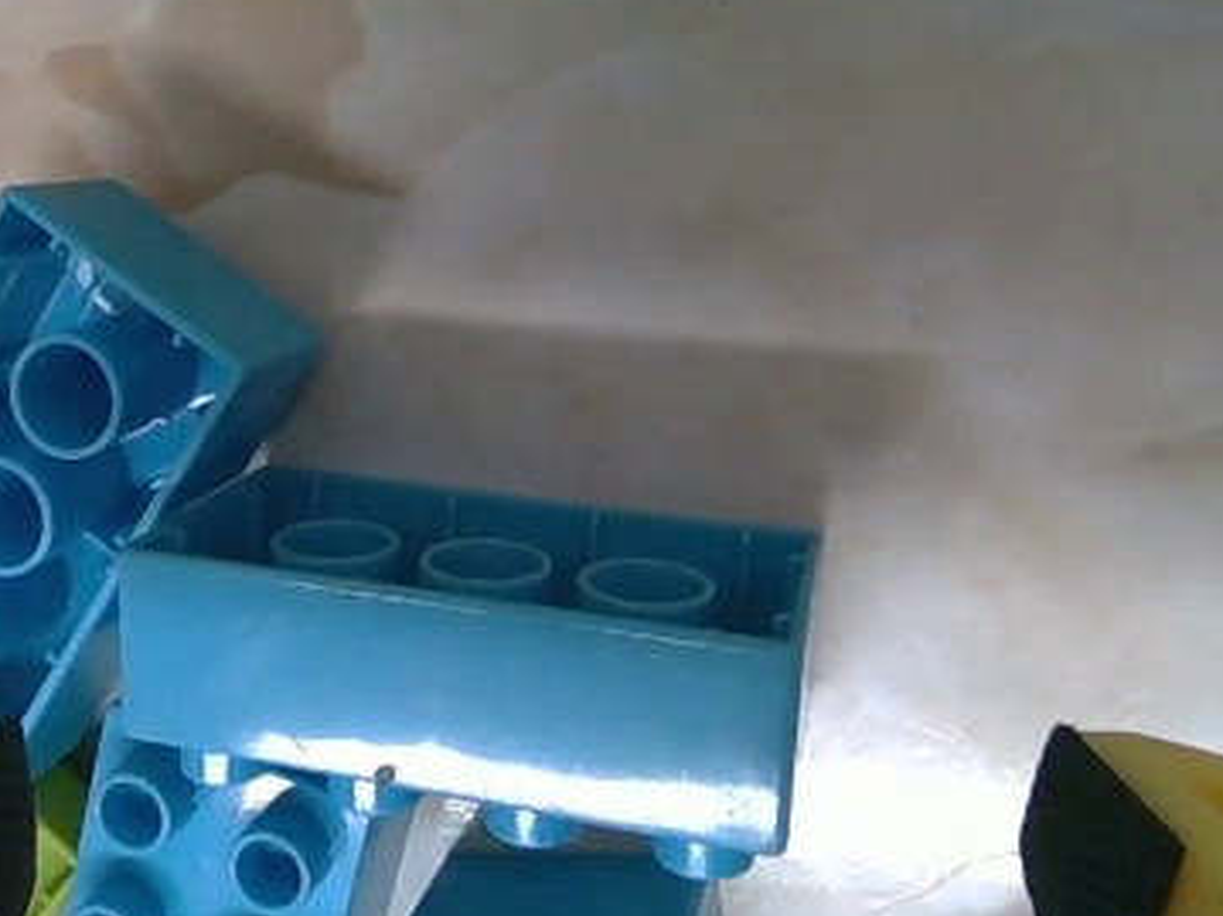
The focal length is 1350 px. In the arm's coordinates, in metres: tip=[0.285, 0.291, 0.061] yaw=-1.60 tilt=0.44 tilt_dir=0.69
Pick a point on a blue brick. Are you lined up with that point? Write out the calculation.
Blue brick: pixel (465, 655)
Going straight down, the gripper lands at: (600, 674)
Error right in the image ≈ -0.012 m
Error up in the image ≈ 0.001 m
Image right, in the arm's axes = (cos(yaw), sin(yaw)) = (cos(-1.60), sin(-1.60)) = (-0.029, -1.000)
Image up, in the arm's axes = (-sin(yaw), cos(yaw)) = (1.000, -0.029)
Move = error right * image right + error up * image up = -0.012 * (-0.029, -1.000) + 0.001 * (1.000, -0.029) = (0.001, 0.012) m
New position = tip + move = (0.285, 0.291) + (0.001, 0.012) = (0.286, 0.303) m
Distance to move = sqrt(0.001^2 + 0.012^2) = 0.012 m
Lined up (within 0.02 m)? 0.012 < 0.02, so yes
